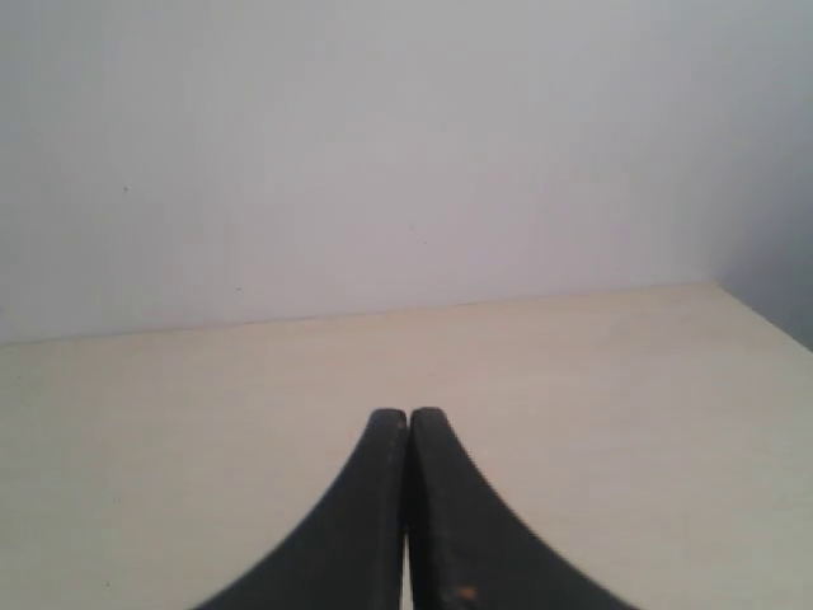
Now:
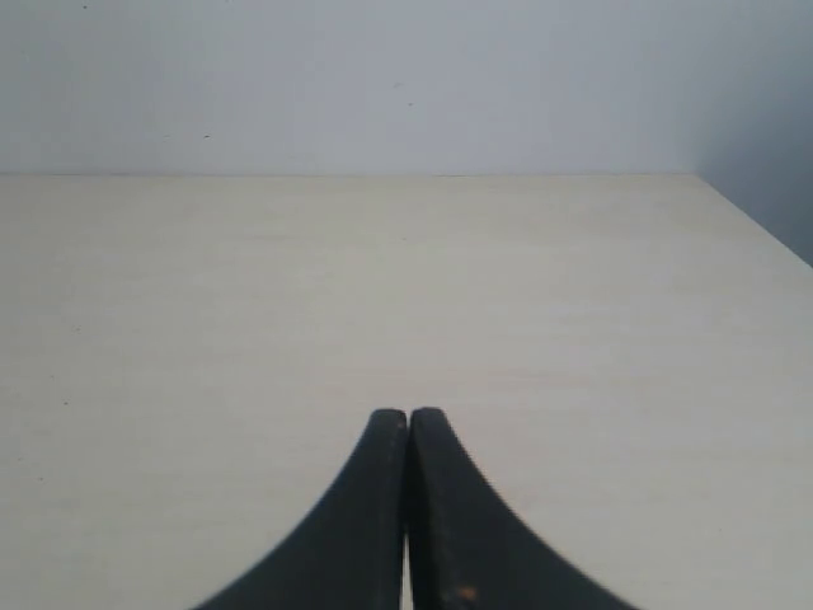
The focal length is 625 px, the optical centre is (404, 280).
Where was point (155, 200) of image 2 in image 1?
[194, 353]
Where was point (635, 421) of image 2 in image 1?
[687, 563]
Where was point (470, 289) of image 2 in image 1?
[503, 424]
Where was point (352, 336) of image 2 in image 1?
hidden
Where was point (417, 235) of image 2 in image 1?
[446, 369]
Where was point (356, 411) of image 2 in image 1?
hidden
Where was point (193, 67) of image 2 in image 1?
[227, 228]
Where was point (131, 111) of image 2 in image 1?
[171, 271]
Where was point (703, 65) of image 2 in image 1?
[706, 182]
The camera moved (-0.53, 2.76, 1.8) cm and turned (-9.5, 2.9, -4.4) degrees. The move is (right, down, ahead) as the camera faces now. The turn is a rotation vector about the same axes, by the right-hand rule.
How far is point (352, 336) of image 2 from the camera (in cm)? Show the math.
Same point in image 1: hidden, so can't triangulate
Estimated depth ~ 43.5 cm
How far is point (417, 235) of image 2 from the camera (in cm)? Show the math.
Same point in image 1: (446, 369)
Lens distortion: small
Corrected for the turn = (446, 369) rotated by (9.5, -2.9, 4.4) degrees = (411, 266)
Shift in y = 266 - 235 = 31 px
Pixels from centre = 266 - 280 = -14 px
Depth = (focal length * move down - pixels from centre * move ahead) / shift = (625 * 2.76 - (-14) * 1.8) / 31 = (1725 - (-25.2)) / 31 = 1750.2 / 31 = 56.5 cm
